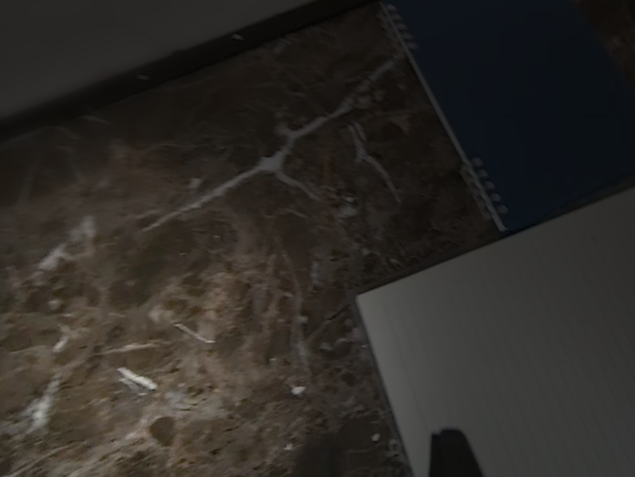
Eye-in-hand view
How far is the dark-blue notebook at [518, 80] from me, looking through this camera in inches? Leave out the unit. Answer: 17.1
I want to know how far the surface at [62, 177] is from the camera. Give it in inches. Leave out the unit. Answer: 17.5
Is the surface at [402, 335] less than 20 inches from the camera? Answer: Yes.
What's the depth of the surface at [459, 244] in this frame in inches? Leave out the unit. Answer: 16.4
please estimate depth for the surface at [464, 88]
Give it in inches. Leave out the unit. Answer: 17.1
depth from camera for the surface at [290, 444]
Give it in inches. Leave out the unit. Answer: 15.3
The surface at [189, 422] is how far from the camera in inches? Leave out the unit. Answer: 15.6
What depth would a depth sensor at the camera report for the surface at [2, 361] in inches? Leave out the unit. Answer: 16.3
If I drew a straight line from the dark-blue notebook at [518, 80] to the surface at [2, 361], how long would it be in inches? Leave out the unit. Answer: 16.0
